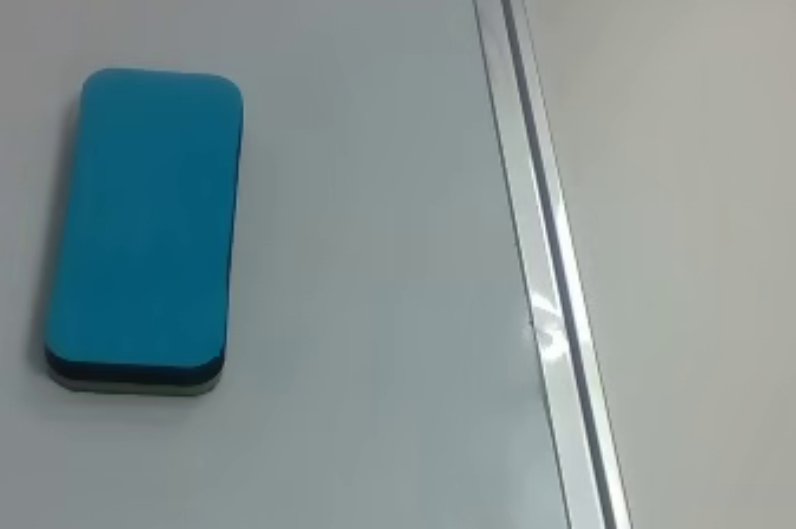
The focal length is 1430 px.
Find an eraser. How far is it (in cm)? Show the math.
Location: (145, 232)
Endpoints: (56, 225), (233, 239)
Apparent span = √((233 − 56)² + (239 − 225)²) = 178 px
Actual span ≈ 5.4 cm
Distance = focal length × actual span ÷ apparent span = 1430 × 5.4 ÷ 178 = 43.4 cm
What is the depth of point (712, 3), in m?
0.580
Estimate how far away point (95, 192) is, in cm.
44.7
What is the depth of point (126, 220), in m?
0.443
